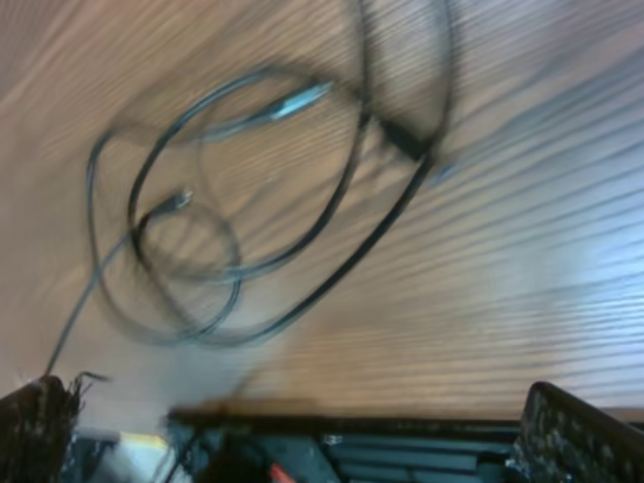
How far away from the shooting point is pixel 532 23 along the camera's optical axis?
0.184m

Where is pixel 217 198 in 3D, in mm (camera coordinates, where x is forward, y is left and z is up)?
(317, 74, 30)

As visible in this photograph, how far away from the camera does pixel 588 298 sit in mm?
232

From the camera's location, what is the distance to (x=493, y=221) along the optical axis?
0.234 metres

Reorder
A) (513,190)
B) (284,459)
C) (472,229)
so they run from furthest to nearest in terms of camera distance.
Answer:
(284,459) > (472,229) > (513,190)

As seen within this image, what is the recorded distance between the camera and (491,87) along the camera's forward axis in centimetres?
20.3

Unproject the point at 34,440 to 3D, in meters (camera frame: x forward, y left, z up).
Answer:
(0.080, 0.053, -0.036)

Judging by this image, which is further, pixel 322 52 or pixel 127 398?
pixel 127 398

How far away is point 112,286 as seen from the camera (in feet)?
1.476

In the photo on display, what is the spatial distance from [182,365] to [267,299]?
0.177m

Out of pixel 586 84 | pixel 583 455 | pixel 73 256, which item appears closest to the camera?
pixel 583 455

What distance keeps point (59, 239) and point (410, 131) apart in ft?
1.271

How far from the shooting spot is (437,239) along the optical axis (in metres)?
0.254

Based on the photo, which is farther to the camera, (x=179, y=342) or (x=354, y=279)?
(x=179, y=342)

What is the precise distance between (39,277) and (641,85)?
0.580 m

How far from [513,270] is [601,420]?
0.579 feet

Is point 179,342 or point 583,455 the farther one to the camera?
point 179,342

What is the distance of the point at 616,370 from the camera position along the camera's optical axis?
24.6cm

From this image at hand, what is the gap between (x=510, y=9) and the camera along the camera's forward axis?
0.185 metres

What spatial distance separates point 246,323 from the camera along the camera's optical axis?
0.375 metres

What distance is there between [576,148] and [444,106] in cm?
6.0

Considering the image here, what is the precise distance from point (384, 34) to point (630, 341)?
19.6 centimetres

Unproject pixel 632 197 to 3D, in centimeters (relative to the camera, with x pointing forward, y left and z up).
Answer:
(20.0, -13.5, 1.9)
